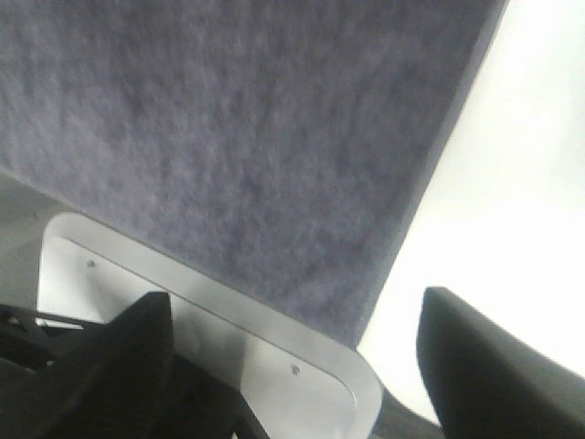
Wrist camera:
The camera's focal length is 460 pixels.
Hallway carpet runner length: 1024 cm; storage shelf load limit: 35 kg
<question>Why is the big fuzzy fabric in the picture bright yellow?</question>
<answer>The fabric isn't bright yellow; it's a dark purplish grey.</answer>
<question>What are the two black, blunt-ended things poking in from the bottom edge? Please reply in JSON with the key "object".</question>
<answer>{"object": "gripper fingers"}</answer>
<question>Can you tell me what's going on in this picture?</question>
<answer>Two black gripper fingers hover over a dark grey fuzzy cloth, with a light grey rounded bar beneath them and a pale white surface to the right.</answer>
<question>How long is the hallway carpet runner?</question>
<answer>The hallway carpet runner is 1024 cm long.</answer>
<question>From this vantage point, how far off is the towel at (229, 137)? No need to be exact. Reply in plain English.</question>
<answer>The towel at (229, 137) has a depth from the camera of 262 millimetres.</answer>
